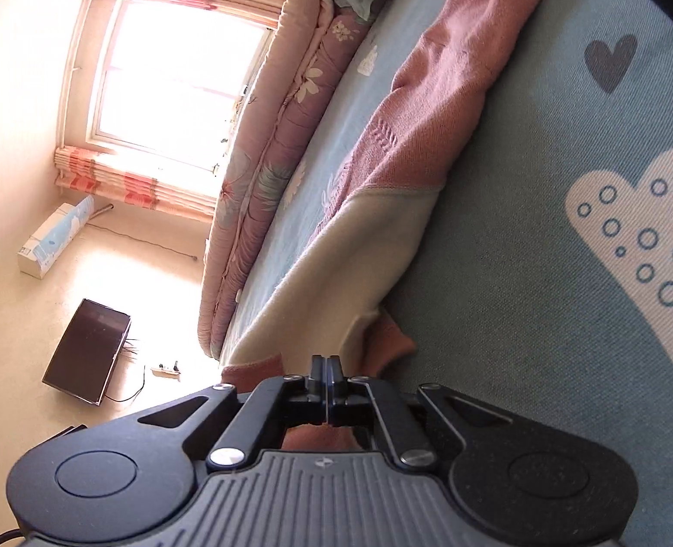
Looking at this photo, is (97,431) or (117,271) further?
(117,271)

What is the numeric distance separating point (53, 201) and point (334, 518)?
356.5cm

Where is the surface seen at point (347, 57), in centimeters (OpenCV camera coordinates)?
(3.6, -56.8, 70.8)

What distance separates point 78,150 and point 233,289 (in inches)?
95.09

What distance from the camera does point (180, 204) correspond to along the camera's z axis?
254.0cm

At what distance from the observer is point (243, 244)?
112.4 cm

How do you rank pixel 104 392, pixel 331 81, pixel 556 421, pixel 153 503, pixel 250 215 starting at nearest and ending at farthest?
pixel 153 503
pixel 556 421
pixel 331 81
pixel 250 215
pixel 104 392

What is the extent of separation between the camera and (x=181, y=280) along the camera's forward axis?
2.470 meters

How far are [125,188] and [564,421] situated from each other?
3132 mm

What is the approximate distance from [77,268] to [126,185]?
0.855 m

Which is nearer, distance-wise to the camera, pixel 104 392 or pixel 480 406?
pixel 480 406

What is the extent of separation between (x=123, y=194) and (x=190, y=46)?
1442 millimetres

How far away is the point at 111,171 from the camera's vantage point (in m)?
2.214

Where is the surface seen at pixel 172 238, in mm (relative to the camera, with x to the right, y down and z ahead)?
(-1503, -339, 2685)

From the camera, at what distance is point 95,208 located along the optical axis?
243.5 centimetres

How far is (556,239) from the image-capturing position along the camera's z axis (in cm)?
12.2

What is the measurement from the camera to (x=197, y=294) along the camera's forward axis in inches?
96.65

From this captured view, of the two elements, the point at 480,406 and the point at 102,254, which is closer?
the point at 480,406

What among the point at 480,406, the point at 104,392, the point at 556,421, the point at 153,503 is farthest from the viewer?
the point at 104,392

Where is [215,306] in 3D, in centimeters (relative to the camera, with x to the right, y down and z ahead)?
(-54.6, 14.7, 138.3)

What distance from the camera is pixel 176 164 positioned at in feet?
8.205

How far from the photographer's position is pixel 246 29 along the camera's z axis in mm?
1863

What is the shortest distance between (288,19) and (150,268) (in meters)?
2.334
